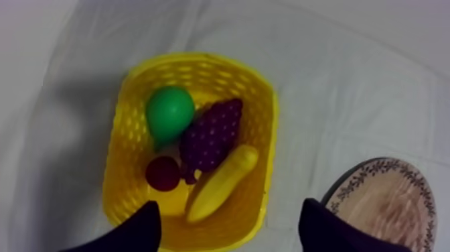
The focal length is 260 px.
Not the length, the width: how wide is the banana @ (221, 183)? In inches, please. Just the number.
1.3
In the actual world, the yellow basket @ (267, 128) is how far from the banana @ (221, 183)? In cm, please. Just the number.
9.3
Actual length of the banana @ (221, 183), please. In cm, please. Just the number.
13.4
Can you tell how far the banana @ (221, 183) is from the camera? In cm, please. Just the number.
32.9
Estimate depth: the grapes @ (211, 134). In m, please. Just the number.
0.339
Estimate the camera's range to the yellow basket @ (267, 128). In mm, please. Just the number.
307
